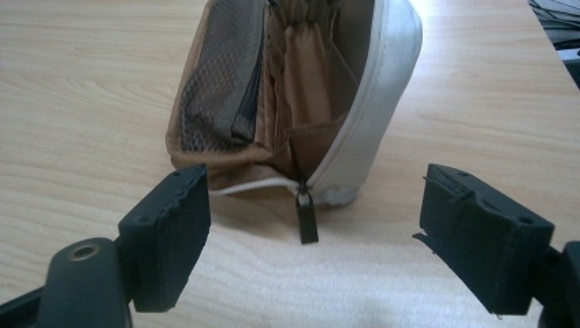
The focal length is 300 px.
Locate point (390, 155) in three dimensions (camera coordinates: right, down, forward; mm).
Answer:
(67, -6, 198)

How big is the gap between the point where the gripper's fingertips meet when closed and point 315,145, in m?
0.032

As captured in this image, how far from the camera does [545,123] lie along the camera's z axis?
0.673ft

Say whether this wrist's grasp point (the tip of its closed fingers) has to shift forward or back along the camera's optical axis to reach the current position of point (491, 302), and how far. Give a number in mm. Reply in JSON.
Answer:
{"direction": "back", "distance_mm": 45}

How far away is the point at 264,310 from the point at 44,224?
15.1 centimetres

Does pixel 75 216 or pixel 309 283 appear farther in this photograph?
pixel 75 216

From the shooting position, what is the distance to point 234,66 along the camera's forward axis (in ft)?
0.561

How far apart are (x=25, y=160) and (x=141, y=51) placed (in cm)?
15.6

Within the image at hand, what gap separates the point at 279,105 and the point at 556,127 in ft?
0.622

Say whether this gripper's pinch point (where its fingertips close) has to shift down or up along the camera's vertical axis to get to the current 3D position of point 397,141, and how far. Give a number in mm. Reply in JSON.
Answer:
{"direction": "up", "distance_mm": 22}

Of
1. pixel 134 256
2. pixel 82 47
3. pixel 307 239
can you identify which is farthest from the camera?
pixel 82 47

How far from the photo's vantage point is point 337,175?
151 millimetres

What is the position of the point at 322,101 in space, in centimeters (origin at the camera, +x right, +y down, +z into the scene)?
(2.6, -4.9, 23.5)

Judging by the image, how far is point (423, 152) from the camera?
0.648 feet

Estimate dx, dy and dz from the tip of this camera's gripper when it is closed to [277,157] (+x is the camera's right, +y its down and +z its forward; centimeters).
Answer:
(-1.5, -0.9, 3.6)

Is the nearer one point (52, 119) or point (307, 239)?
point (307, 239)

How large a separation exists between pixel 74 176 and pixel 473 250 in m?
0.241

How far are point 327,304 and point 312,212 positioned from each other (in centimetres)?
4.6

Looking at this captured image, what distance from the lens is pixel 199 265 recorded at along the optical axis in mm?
161

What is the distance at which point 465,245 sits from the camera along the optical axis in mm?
76

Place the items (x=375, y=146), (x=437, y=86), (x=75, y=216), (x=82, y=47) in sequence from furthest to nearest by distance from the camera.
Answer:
1. (x=82, y=47)
2. (x=437, y=86)
3. (x=75, y=216)
4. (x=375, y=146)

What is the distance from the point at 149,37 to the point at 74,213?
9.05 inches

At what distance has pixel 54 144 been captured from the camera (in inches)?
9.16

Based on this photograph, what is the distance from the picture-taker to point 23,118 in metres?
0.258

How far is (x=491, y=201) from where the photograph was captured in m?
0.070

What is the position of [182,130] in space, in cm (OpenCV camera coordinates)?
(-5.8, -1.8, 16.0)

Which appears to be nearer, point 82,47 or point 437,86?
point 437,86
